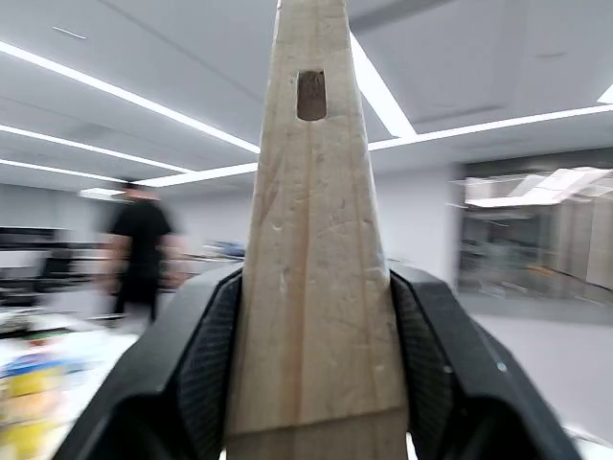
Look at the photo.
Between the spot at pixel (313, 38) and the spot at pixel (18, 390), the one that lies farther from the camera is the spot at pixel (18, 390).
The picture puts the loose wooden leg located at (311, 220) at a depth of 8.8 cm.
The distance from the camera to the spot at pixel (49, 422) is 50.2 cm.
